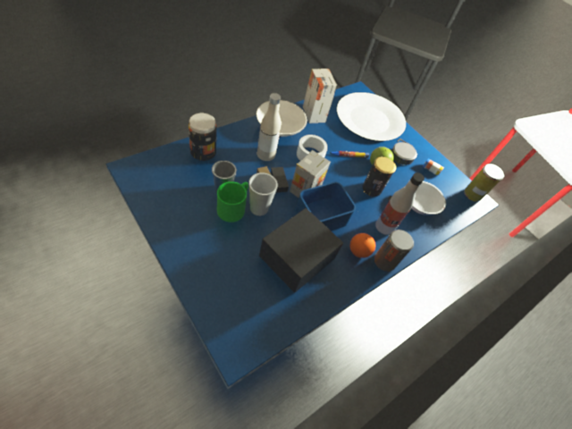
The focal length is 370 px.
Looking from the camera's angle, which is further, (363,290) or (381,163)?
(381,163)

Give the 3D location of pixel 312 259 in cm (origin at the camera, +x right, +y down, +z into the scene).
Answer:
(6.5, 11.2, 92.3)

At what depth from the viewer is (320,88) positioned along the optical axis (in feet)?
4.057

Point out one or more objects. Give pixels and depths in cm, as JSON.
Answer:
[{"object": "bottle", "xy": [399, 206], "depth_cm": 101.0}, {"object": "box", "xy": [319, 95], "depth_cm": 125.8}, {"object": "can", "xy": [403, 153], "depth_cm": 128.9}, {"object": "block", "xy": [281, 179], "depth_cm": 114.6}]

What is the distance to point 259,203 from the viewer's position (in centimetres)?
102.5

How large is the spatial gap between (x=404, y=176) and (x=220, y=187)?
64.2 centimetres

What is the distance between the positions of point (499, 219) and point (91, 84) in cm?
246.3

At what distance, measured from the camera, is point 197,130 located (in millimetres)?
1067

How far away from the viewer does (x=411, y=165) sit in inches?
51.60

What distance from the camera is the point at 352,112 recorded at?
142.5 centimetres

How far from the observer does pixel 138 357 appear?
137.9cm

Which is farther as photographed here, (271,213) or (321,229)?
(271,213)

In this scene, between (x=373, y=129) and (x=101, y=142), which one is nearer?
(x=373, y=129)

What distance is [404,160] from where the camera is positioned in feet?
4.205

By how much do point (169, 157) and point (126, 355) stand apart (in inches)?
30.20

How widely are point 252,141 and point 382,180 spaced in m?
0.450

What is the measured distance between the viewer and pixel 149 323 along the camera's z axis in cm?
145.7

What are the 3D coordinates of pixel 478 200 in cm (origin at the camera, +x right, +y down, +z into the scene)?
(64.6, -4.6, 124.7)
